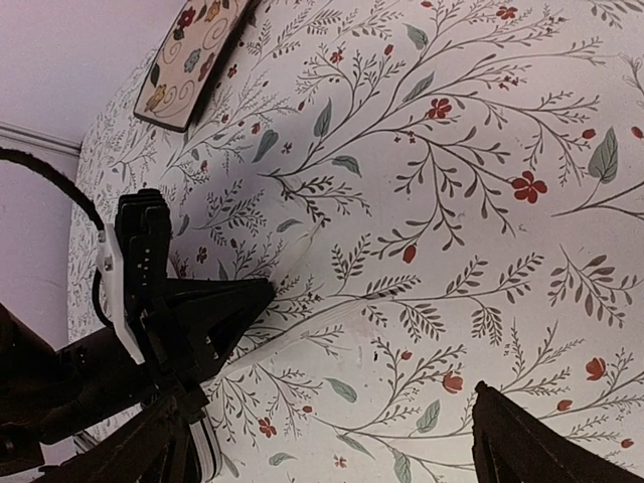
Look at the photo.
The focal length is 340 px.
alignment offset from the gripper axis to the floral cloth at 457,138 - right: 8.0 cm, then up: 6.1 cm
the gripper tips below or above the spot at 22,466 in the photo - above
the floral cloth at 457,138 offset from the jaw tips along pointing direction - 13.6 cm
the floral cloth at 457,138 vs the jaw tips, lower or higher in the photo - higher
